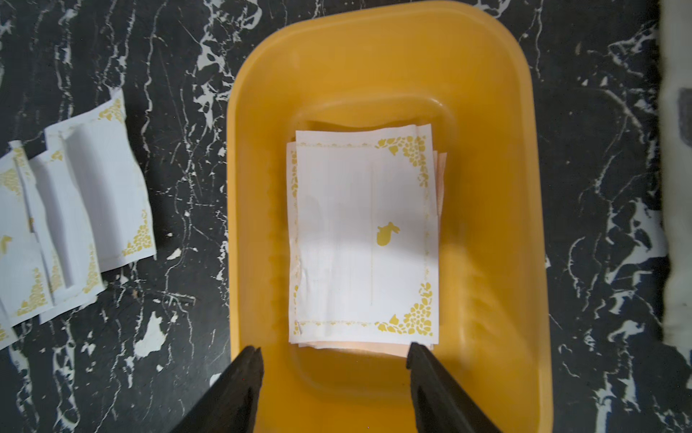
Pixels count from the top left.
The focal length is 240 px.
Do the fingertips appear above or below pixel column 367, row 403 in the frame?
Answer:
In the frame, the fingertips are above pixel column 367, row 403.
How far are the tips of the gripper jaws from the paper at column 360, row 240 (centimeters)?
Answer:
Estimated at 8.6 centimeters.
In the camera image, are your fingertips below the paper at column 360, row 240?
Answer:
Yes.
